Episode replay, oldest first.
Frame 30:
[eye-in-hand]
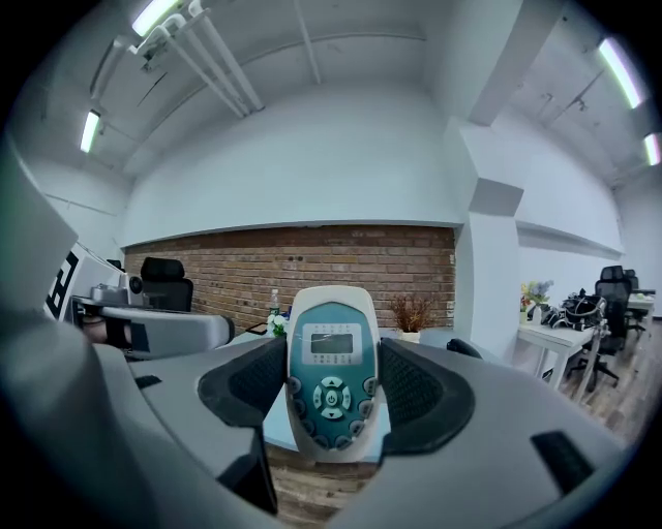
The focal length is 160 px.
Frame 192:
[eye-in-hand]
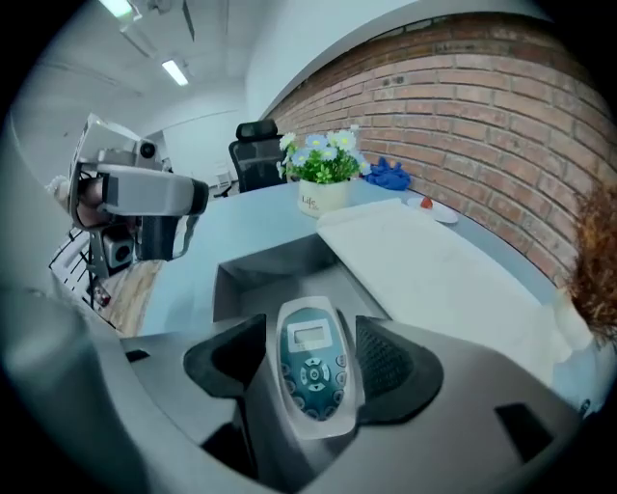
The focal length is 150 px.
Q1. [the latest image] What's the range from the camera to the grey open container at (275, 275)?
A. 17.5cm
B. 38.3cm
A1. A

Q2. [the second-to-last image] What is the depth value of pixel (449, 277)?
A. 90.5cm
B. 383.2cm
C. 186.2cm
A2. A

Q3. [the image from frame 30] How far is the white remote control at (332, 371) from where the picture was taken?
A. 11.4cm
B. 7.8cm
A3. B

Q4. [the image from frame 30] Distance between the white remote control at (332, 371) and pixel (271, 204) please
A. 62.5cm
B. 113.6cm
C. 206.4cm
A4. B

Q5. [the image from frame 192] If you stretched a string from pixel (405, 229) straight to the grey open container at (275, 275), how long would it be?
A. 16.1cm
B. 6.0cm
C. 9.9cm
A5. A

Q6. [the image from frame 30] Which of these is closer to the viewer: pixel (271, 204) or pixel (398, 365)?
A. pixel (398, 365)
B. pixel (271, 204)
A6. A

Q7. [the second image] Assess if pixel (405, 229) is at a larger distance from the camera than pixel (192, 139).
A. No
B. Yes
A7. A

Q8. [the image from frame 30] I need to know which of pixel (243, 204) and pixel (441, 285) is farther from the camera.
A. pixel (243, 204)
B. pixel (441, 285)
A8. A

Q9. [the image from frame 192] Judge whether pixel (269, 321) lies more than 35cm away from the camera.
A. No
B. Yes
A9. A

